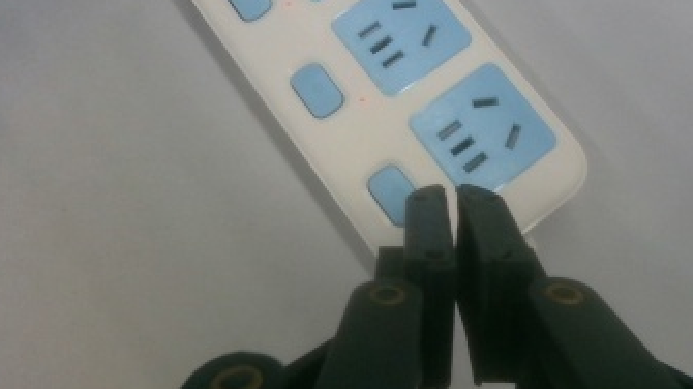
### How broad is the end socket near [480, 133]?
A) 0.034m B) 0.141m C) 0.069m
A

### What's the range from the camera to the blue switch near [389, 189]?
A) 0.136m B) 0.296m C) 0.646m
A

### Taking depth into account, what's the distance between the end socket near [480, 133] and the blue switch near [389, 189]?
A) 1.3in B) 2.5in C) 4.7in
A

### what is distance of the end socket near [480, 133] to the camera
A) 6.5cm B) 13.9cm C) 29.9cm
B

